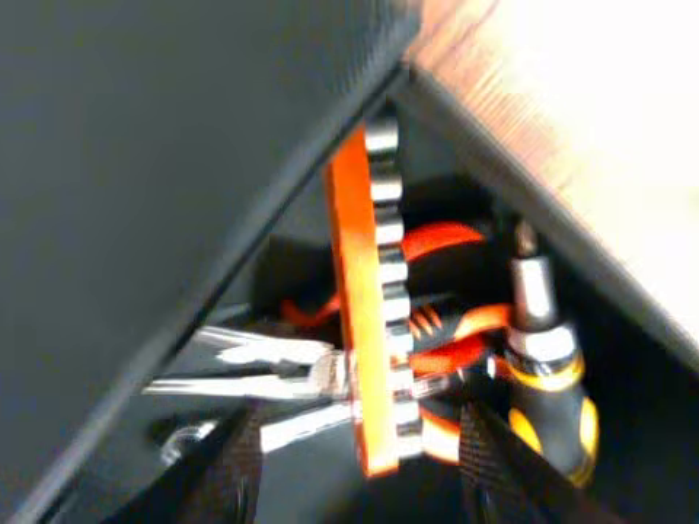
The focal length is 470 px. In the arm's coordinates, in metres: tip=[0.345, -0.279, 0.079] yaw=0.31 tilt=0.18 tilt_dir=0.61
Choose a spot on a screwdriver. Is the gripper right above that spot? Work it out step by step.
Screwdriver: pixel (552, 414)
Spot straight below the gripper: (321, 262)
Gap right in the image: about 0.079 m
Gap up in the image: about -0.048 m
Image right, in the arm's axes = (cos(yaw), sin(yaw)) = (cos(0.31), sin(0.31)) = (0.952, 0.305)
Image up, in the arm's axes = (-sin(yaw), cos(yaw)) = (-0.305, 0.952)
Move = gap right * image right + gap up * image up = 0.079 * (0.952, 0.305) + (-0.048) * (-0.305, 0.952) = (0.090, -0.022) m
New position = tip + move = (0.345, -0.279) + (0.090, -0.022) = (0.435, -0.301) m
Distance to move = sqrt(0.090^2 + (-0.022)^2) = 0.093 m
Lined up (within 0.02 m)? 0.093 >= 0.02, so no
